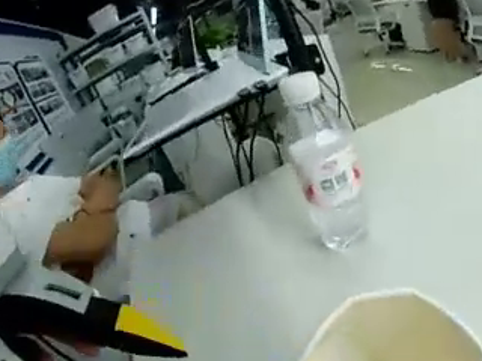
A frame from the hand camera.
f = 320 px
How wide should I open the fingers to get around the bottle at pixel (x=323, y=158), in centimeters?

About 5.1 cm

